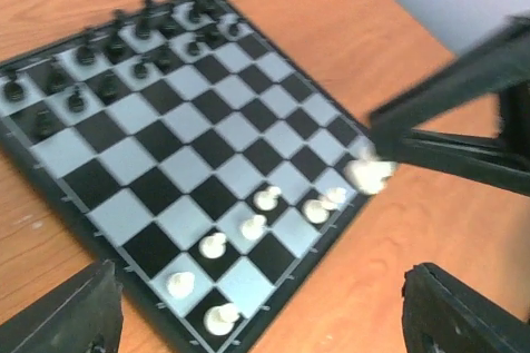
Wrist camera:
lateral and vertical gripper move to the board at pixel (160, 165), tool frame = left: 0.08 metres / down: 0.09 metres
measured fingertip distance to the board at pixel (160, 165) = 0.25 metres
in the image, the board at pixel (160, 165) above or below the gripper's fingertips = above
